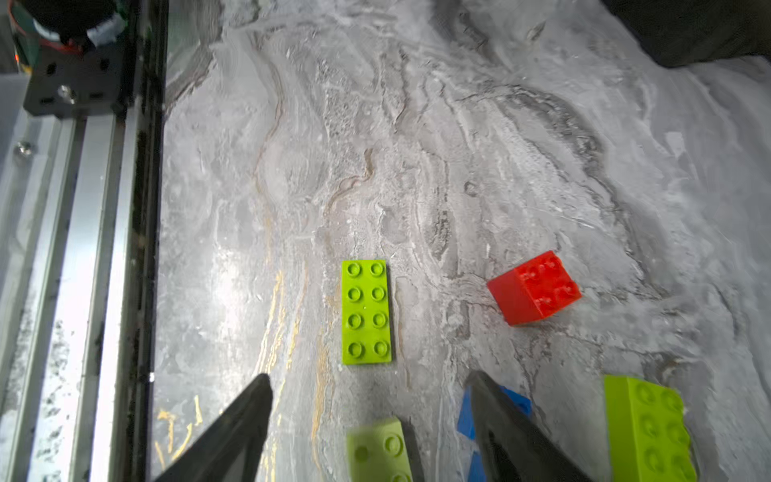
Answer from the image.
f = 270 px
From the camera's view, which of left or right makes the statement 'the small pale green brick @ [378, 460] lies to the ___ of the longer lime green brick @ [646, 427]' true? left
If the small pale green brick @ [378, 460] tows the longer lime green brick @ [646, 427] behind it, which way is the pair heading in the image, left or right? left
